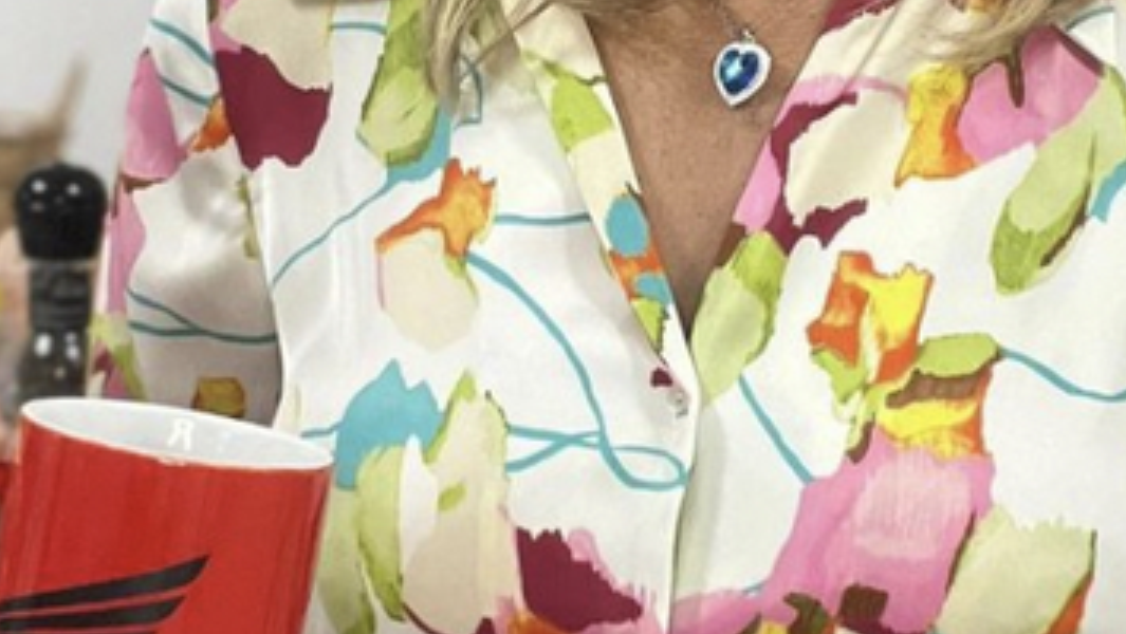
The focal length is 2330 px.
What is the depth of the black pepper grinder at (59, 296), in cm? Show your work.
Opposite edges: (59, 161), (59, 397)
Actual size ~ 14.1 cm
Apparent size = 397 - 161 = 236 px
Distance = focal length * actual size / apparent size = 2330 * 14.1 / 236 = 139.2 cm
